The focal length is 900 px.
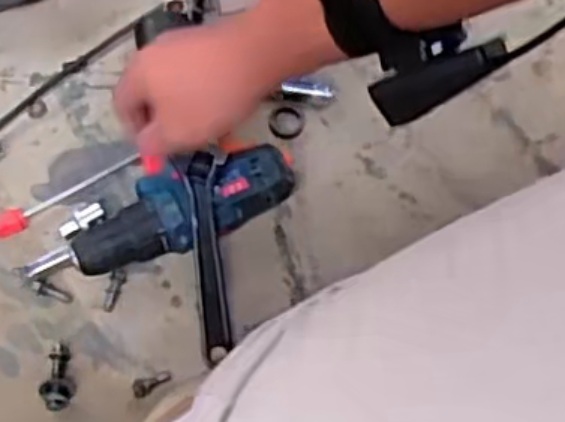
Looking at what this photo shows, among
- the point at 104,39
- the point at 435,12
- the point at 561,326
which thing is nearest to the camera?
the point at 561,326

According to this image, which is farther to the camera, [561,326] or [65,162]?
[65,162]

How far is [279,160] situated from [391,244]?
11.7 centimetres

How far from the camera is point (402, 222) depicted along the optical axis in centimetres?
74.8

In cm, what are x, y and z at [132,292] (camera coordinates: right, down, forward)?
(-11.8, 6.5, 70.3)

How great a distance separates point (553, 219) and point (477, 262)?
2.7cm

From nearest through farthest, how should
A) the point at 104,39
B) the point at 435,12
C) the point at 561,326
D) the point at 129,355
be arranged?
the point at 561,326 < the point at 435,12 < the point at 129,355 < the point at 104,39

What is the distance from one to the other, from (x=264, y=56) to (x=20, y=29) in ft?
1.130

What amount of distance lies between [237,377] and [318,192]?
49.5 cm

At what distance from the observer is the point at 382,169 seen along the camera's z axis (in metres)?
0.756

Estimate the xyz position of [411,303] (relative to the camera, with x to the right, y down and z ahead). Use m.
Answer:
(0.034, 0.024, 0.244)

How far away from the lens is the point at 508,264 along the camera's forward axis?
245 millimetres

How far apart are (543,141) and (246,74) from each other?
1.089 feet

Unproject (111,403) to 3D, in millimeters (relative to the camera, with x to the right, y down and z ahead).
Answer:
(-130, 148, 677)

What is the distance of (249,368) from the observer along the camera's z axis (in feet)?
0.841

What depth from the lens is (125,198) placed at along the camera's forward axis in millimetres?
724

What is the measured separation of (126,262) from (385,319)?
1.538 ft

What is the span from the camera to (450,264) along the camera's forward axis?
0.254m

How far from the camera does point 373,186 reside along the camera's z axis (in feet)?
2.466

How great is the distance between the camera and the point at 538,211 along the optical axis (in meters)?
0.267

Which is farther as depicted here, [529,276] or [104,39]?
[104,39]

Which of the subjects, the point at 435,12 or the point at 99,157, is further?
the point at 99,157

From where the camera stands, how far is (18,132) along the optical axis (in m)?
0.747
